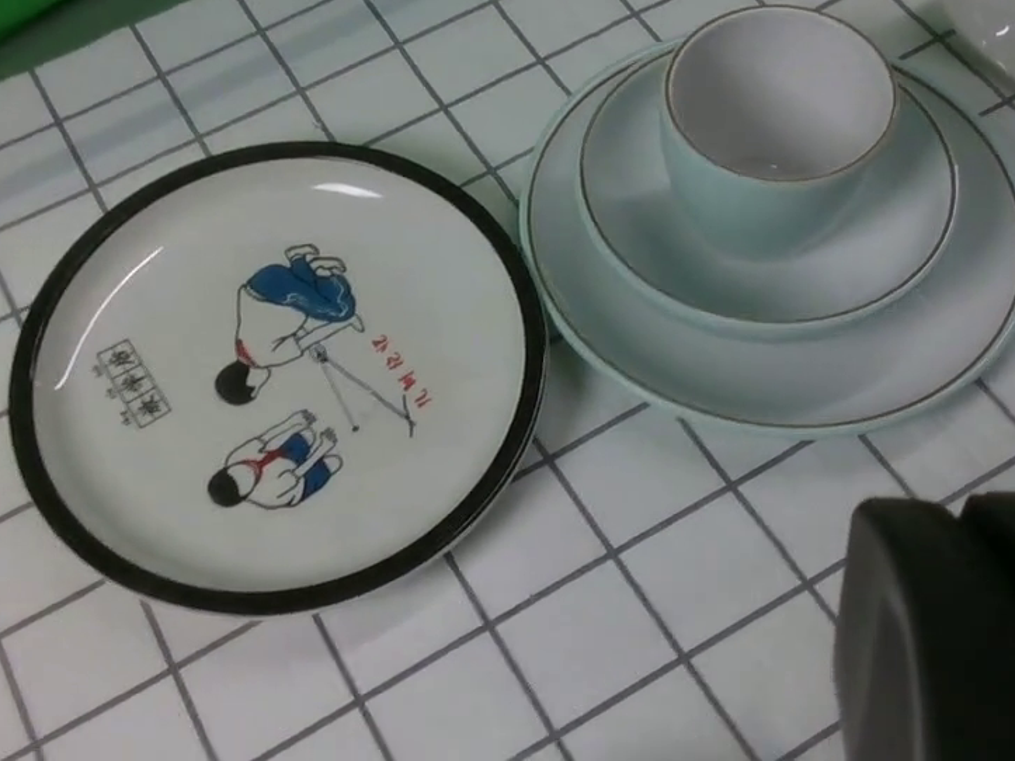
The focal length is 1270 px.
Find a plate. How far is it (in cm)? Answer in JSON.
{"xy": [282, 348], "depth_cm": 46.5}
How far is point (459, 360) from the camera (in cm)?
45.4
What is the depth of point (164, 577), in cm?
40.4
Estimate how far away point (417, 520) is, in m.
0.421
